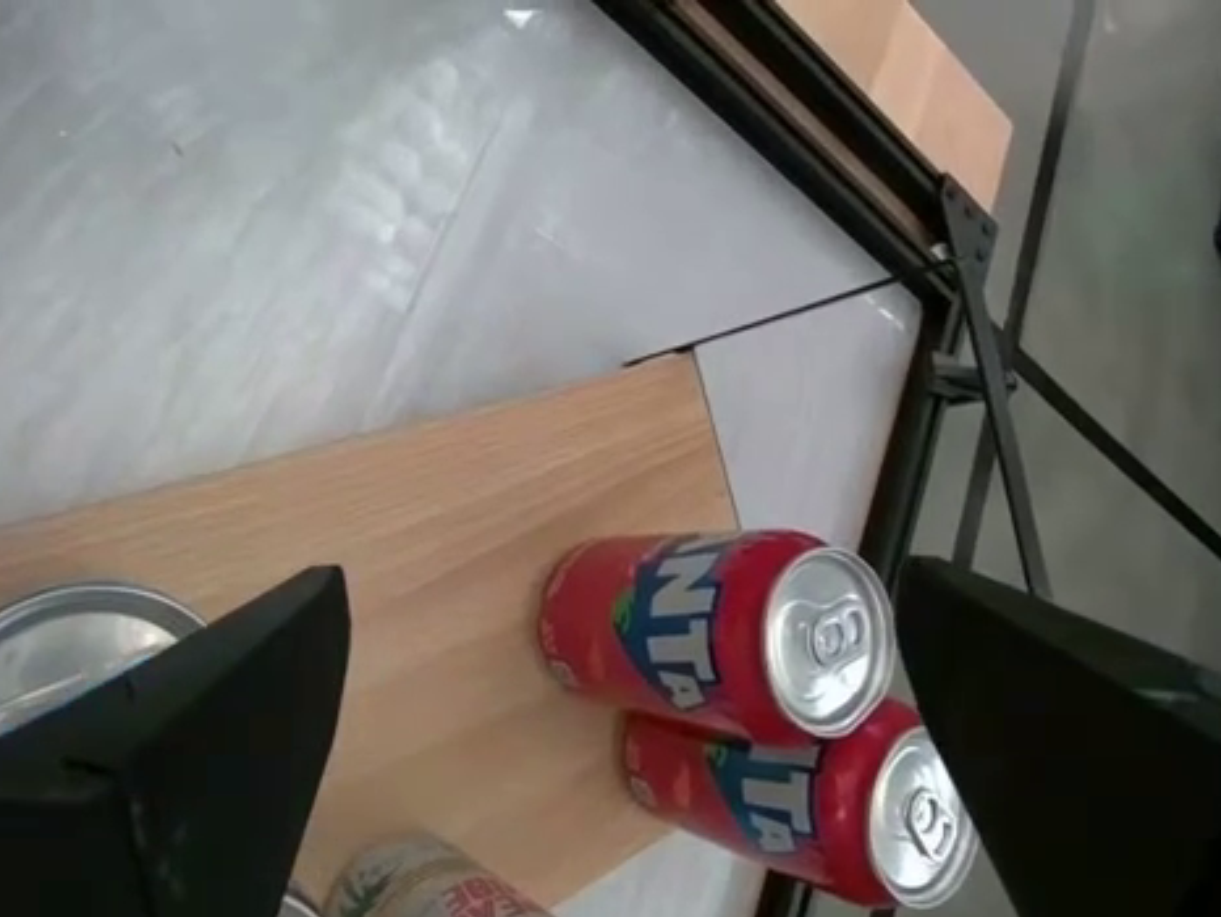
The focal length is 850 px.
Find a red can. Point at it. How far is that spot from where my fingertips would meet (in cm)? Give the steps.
Where the fingertips would meet: pixel (623, 617), depth ≈ 10.9 cm
Red can: pixel (719, 630), depth ≈ 24.4 cm
Ahead = object depth − fingertip depth = 24.4 − 10.9 = 13.5 cm
Right of the fingertips ≈ 4.0 cm
Down from the fingertips ≈ 2.7 cm
Total distance = √(ahead² + right² + down²) = √(13.5² + 4.0² + 2.7²) = 14.3 cm
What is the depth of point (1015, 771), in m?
0.087
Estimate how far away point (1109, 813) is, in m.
0.075
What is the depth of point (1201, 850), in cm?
6.7
